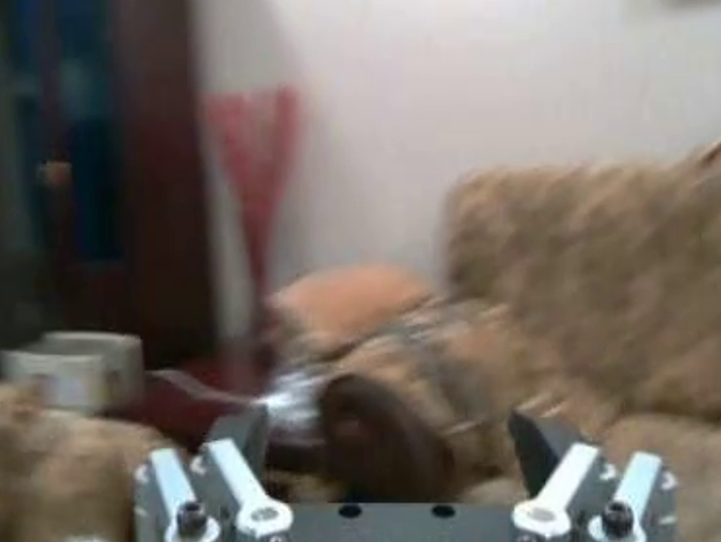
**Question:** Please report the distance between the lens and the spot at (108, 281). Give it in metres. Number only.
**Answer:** 2.56

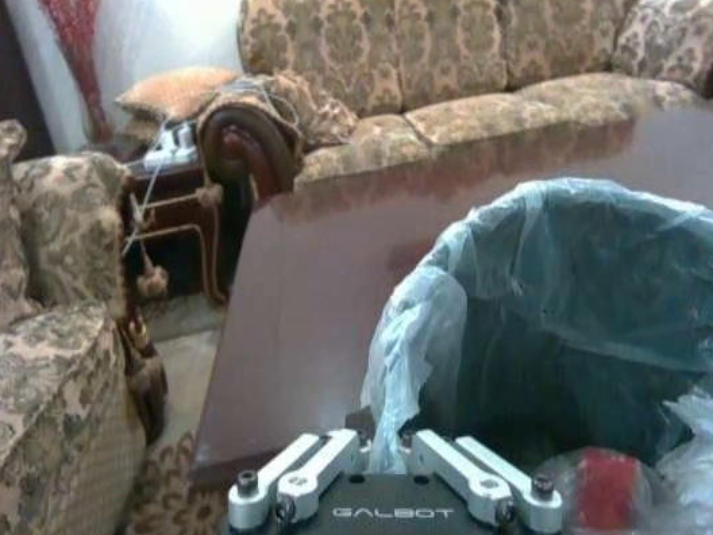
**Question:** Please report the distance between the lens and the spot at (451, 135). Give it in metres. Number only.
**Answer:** 1.71

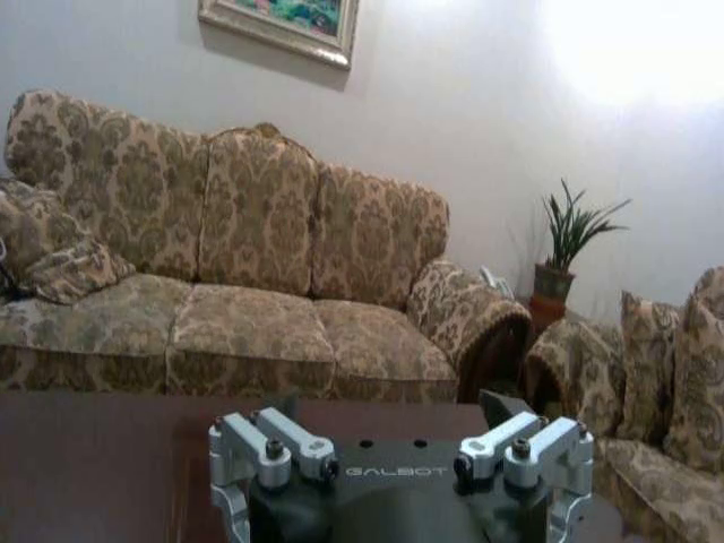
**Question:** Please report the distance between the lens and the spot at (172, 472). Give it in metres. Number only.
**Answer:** 0.67

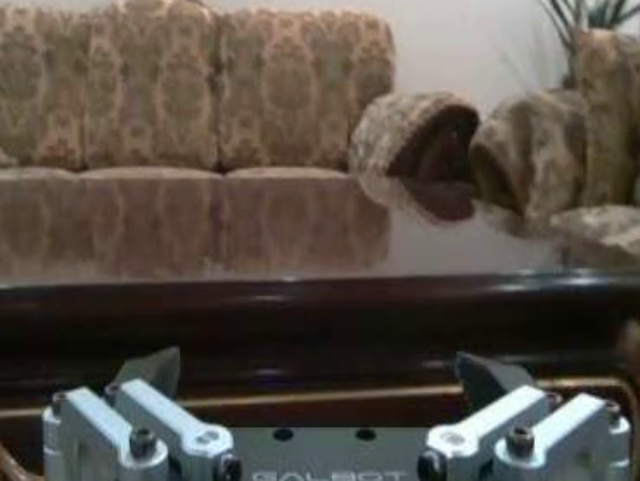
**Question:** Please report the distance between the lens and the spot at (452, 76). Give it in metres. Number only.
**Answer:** 2.82

